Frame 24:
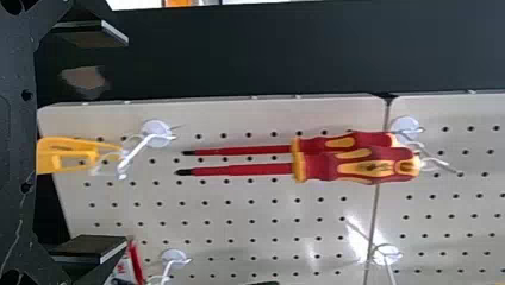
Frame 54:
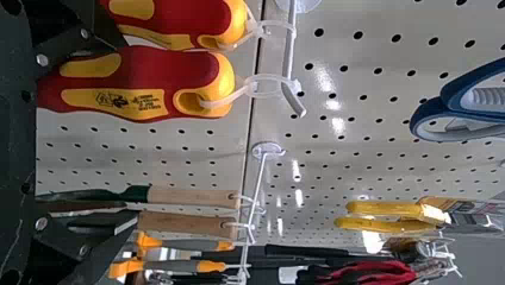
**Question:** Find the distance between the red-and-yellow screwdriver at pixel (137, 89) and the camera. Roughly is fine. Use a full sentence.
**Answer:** In this image, the depth of the red-and-yellow screwdriver at pixel (137, 89) is roughly 93mm.

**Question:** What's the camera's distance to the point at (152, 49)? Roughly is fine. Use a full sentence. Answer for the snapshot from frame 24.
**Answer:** The point at (152, 49) appears at a camera distance of 305mm.

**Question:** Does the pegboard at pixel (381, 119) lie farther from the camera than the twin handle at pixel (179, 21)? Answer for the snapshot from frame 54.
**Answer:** yes

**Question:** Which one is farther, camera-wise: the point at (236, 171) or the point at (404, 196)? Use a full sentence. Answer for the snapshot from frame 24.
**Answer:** Out of the point at (236, 171) and the point at (404, 196), the one further from the camera is the point at (404, 196).

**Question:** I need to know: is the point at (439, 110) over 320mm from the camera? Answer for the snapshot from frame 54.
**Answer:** no

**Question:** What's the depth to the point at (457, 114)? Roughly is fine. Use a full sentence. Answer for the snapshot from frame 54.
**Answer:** The camera is separated from the point at (457, 114) by 130mm.

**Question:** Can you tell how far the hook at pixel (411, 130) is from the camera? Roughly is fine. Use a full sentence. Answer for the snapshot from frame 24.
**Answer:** The hook at pixel (411, 130) is at a depth of 294mm.

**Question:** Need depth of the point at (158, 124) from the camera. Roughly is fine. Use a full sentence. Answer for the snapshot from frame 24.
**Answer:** The range from the camera to the point at (158, 124) is 292mm.

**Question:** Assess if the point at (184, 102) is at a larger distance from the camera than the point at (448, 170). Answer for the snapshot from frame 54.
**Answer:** no

